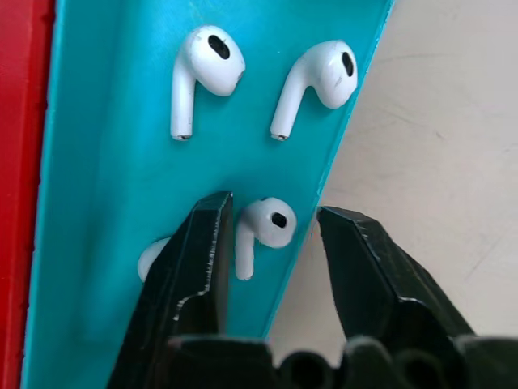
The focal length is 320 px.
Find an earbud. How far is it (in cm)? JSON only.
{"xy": [261, 230], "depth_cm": 9.9}
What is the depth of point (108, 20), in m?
0.076
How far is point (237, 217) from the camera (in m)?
0.107
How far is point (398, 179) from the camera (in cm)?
11.1
